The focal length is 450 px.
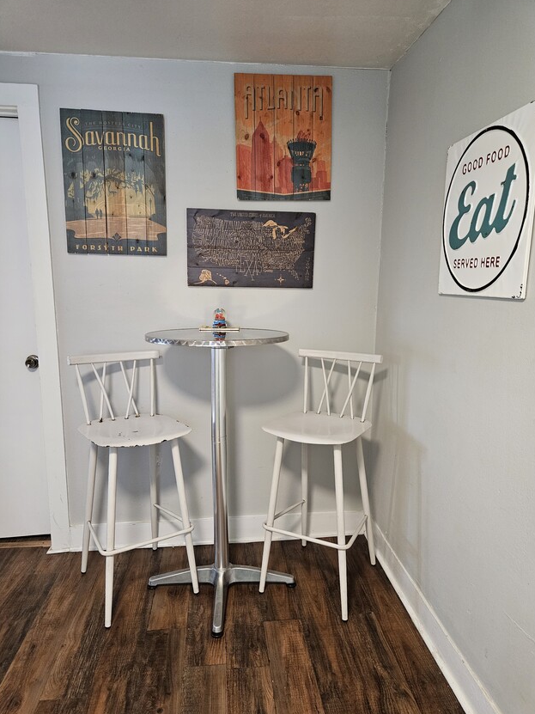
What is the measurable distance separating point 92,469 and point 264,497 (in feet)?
2.89

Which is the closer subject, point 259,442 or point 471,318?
point 471,318

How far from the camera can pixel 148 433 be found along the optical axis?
1831mm

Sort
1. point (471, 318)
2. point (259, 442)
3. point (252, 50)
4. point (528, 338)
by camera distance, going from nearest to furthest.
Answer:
point (528, 338)
point (471, 318)
point (252, 50)
point (259, 442)

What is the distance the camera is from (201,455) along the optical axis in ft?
7.54

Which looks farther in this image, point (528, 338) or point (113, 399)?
point (113, 399)

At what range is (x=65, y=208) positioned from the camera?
6.68 feet

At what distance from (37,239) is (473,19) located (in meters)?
1.88

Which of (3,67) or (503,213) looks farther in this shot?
(3,67)

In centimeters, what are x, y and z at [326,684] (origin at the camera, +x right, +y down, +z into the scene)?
(20, 110, 150)

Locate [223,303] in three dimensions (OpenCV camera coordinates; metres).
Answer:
(-0.21, -0.26, 2.19)

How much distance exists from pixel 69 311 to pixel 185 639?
4.89 ft

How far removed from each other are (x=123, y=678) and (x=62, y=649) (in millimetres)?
288

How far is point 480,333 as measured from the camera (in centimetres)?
140

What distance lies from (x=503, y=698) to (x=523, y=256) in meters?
1.23

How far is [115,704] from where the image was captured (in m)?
1.42

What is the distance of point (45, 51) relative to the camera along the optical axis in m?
1.92

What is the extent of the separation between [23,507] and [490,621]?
7.09 ft

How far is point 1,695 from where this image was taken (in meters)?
1.45

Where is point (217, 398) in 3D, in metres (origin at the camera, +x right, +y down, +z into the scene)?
(-0.20, 0.17, 1.83)

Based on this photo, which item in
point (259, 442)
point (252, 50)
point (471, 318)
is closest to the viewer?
point (471, 318)

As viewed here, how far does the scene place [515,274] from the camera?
3.98 ft

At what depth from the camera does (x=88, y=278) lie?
6.89 ft
